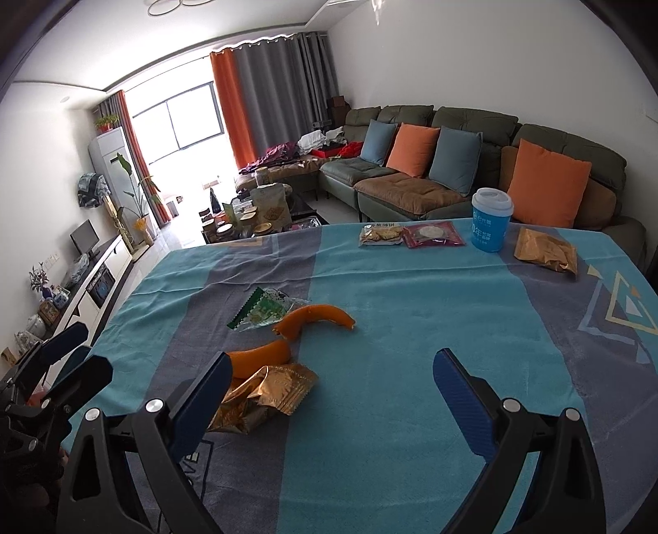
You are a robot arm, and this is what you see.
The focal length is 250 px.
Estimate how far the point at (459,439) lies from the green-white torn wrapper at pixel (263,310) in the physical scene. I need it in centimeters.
21.5 centimetres
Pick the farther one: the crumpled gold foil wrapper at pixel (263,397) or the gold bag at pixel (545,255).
the gold bag
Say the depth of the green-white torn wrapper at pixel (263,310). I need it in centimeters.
25.2 centimetres
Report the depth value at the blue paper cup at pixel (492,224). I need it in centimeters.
26.9 centimetres
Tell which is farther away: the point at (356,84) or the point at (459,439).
the point at (356,84)
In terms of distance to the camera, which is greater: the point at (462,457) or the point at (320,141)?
the point at (320,141)
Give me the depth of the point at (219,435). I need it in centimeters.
16.6 centimetres
